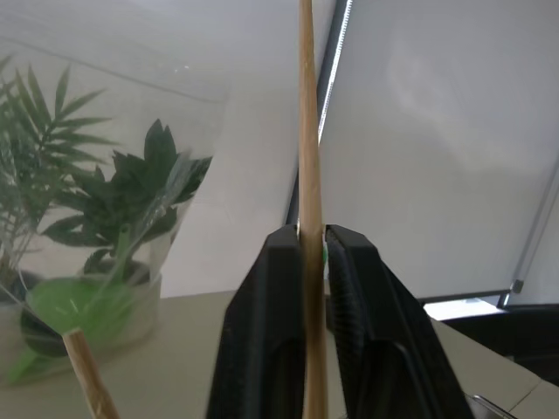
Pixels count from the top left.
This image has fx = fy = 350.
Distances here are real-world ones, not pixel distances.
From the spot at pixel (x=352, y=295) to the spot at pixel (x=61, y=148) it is 331 millimetres.
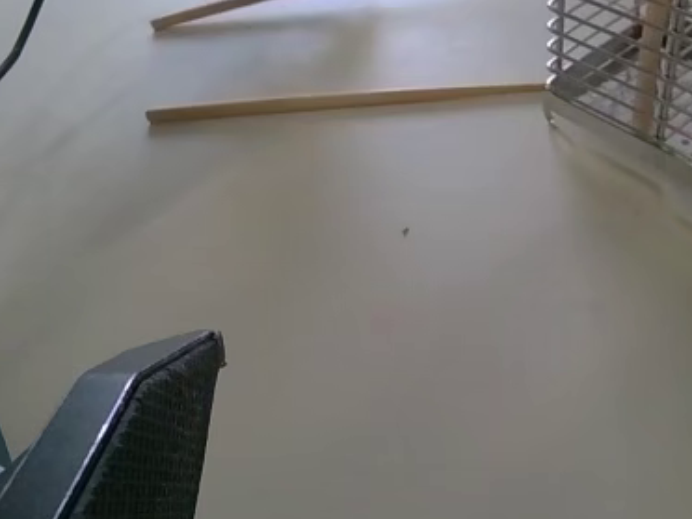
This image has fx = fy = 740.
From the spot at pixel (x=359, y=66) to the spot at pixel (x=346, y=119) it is 49 millimetres.
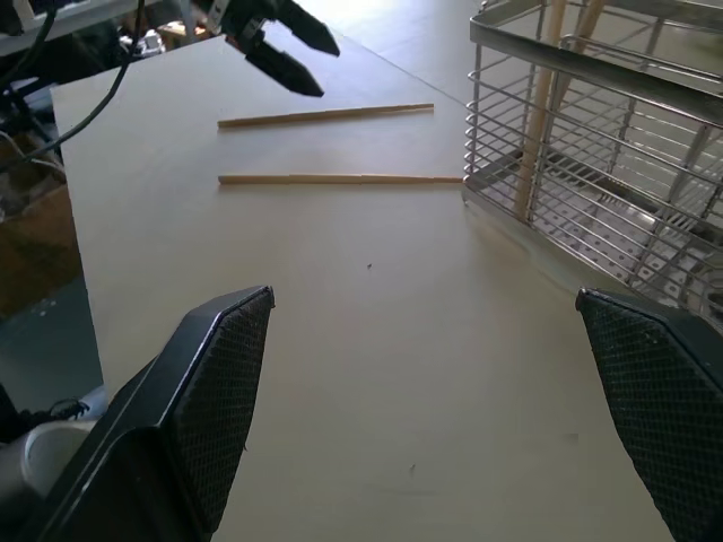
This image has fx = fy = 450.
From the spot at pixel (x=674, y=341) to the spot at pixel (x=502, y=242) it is 266 millimetres.
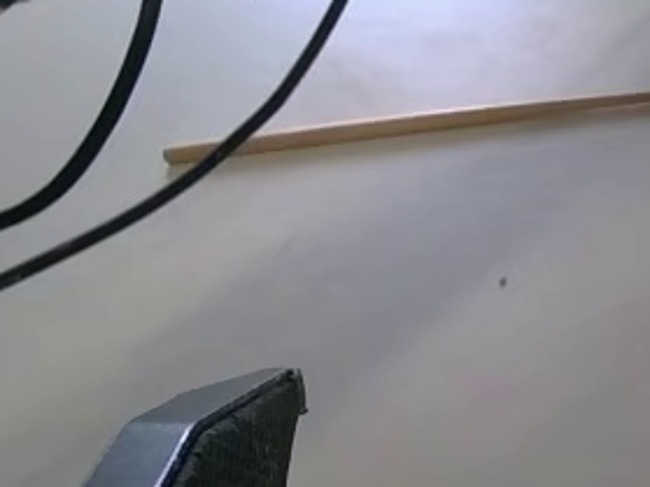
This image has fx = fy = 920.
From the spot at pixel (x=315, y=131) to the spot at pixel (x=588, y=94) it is 120 millimetres.
